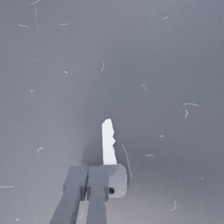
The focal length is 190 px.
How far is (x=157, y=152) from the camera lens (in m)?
0.111

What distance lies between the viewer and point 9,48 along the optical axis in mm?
146

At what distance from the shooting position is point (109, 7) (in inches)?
5.34

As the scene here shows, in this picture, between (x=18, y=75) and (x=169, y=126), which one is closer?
(x=169, y=126)

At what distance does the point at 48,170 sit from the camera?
4.77 inches

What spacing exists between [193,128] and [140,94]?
37 millimetres

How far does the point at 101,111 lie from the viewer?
4.80 inches

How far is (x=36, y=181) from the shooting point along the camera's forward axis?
0.398ft

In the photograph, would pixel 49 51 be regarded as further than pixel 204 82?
Yes

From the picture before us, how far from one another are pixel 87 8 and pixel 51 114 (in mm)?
83

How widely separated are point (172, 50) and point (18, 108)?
4.48 inches

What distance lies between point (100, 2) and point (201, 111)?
10.4 cm

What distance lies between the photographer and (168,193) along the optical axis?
106 mm

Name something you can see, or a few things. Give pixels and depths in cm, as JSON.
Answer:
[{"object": "key", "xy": [111, 162], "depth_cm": 11.2}]

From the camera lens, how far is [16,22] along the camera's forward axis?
149 millimetres

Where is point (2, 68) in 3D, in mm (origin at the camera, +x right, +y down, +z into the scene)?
(-85, -34, 144)

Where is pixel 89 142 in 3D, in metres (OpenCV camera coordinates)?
(-0.014, 0.020, 0.120)
